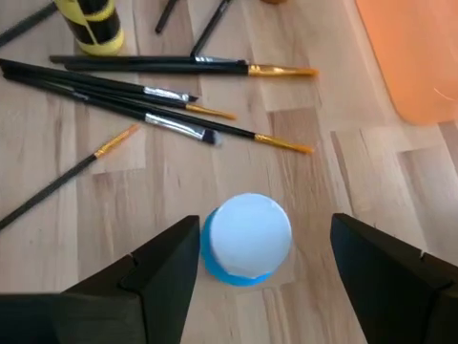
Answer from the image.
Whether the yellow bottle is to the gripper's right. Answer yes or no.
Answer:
No.
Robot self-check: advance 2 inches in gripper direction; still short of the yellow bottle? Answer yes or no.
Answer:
Yes.
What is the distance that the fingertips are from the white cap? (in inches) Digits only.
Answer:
0.5
